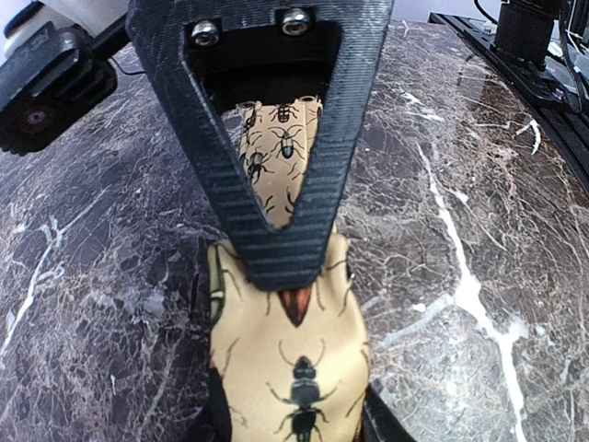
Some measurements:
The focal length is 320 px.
How far is the spot at pixel (149,134) located from the spot at pixel (437,272) in cm? A rough figure will do. Reply in plain English.
=> From the spot at pixel (149,134) to the spot at pixel (437,272) it is 21 cm.
The spot at pixel (81,246) vs the spot at pixel (202,26): is the first one farther from the camera?
=> Yes
In this picture, how far from the camera is the spot at pixel (320,176) in cm? A rough figure will do. Reply in plain English.
=> From where the picture was taken, the spot at pixel (320,176) is about 7 cm away.
Let me know the depth of the spot at pixel (149,134). I need it in cm. A rough figure will do. Reply in plain English.
=> The distance from the camera to the spot at pixel (149,134) is 21 cm.
So how far away from us is the spot at pixel (50,248) in this picture in cm? A rough figure will do. Reply in plain English.
=> In camera coordinates, the spot at pixel (50,248) has a depth of 15 cm.
